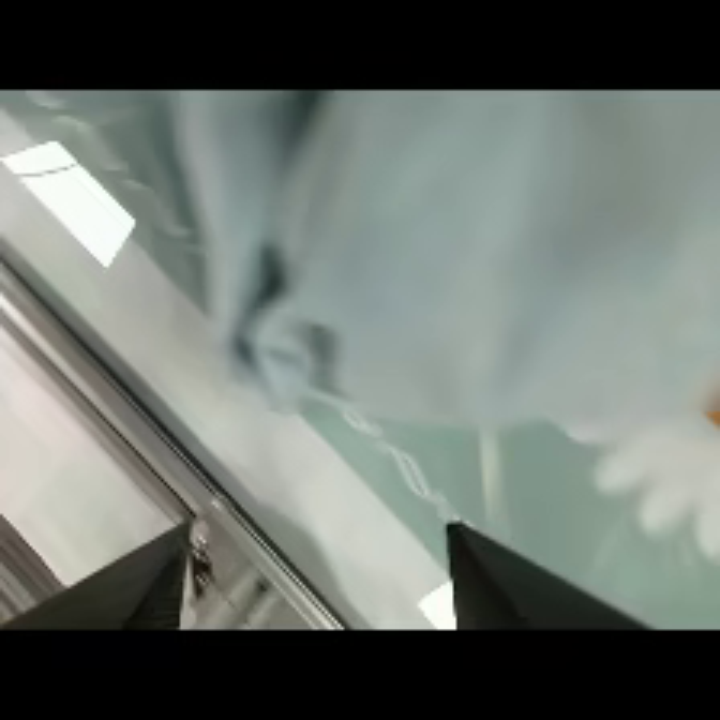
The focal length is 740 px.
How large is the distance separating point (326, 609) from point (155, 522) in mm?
92

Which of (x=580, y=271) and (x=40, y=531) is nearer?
(x=580, y=271)

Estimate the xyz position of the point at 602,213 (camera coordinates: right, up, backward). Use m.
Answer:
(0.090, 0.059, -0.230)

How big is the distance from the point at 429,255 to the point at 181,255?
0.339 feet

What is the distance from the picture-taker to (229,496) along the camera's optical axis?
1.088 ft

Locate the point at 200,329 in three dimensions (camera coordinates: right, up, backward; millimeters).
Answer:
(-46, 30, -307)

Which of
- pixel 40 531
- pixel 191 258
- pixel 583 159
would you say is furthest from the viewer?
pixel 40 531

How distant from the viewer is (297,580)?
1.085 feet

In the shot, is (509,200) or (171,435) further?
(171,435)

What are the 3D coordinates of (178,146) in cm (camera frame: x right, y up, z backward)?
(-5.1, 9.8, -28.2)

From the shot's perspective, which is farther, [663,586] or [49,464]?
[49,464]

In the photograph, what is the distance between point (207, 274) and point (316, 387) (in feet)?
0.208

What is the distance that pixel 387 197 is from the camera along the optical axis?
0.253 meters

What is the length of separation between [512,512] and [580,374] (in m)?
0.060

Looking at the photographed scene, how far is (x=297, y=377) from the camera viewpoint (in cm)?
29.4

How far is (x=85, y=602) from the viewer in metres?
0.141

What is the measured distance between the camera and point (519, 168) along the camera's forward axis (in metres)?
0.234

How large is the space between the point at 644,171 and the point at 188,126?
0.158 meters

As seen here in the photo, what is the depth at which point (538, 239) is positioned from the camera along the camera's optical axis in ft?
0.784

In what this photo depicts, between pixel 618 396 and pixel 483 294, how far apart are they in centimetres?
5.7

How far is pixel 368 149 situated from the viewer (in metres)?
0.250

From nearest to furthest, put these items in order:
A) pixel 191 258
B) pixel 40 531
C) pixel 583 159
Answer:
pixel 583 159 < pixel 191 258 < pixel 40 531

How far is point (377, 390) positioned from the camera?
0.923ft
